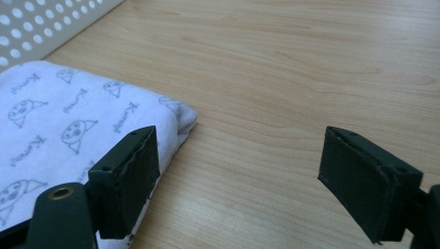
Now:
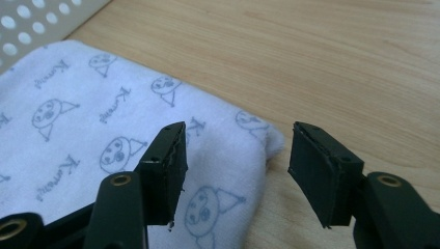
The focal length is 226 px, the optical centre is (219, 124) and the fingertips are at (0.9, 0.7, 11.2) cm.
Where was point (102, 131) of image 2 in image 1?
[64, 118]
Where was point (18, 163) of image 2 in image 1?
out of view
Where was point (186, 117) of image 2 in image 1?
[126, 103]
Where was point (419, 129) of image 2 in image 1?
[292, 104]
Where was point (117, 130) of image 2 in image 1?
[76, 116]
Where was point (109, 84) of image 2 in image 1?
[72, 87]
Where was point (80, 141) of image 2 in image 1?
[47, 126]
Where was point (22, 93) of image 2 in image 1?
[1, 97]
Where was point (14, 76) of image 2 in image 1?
out of view
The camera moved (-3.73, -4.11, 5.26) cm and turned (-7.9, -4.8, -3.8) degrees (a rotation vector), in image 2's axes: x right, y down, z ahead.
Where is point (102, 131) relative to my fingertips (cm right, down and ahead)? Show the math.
Same point in image 1: (64, 118)
Lens distortion: small
Without the rotation = (64, 118) rotated by (7.9, 4.8, 3.8) degrees = (90, 78)
Shift in y = 78 - 131 = -53 px
Pixels from centre = 78 - 124 = -46 px
Depth = (focal length * move down - pixels from centre * move ahead) / shift = (226 * (-4.11) - (-46) * 5.26) / (-53) = (-928.86 - (-241.96)) / (-53) = -686.9 / (-53) = 13.0 cm
Right of the camera = (x - centre x) * depth / focal length = (102 - 219) * 13.0 / 226 = -6.7 cm
Down from the camera = (y - centre y) * depth / focal length = (131 - 124) * 13.0 / 226 = 0.4 cm
Offset = (right, down, depth) - fingertips = (-6.7, 0.4, 13.0) - (0.9, 0.7, 11.2) = (-7.6, -0.3, 1.8) cm
Between the fingers? no
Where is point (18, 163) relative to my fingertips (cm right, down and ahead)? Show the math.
Same point in image 1: out of view, so can't triangulate
Estimated depth: about 12.5 cm
Right of the camera = (x - centre x) * depth / focal length = (18 - 219) * 12.5 / 226 = -11.1 cm
Down from the camera = (y - centre y) * depth / focal length = (163 - 124) * 12.5 / 226 = 2.2 cm
Offset = (right, down, depth) - fingertips = (-11.1, 2.2, 12.5) - (0.9, 0.7, 11.2) = (-12.0, 1.5, 1.3) cm
Between the fingers? no
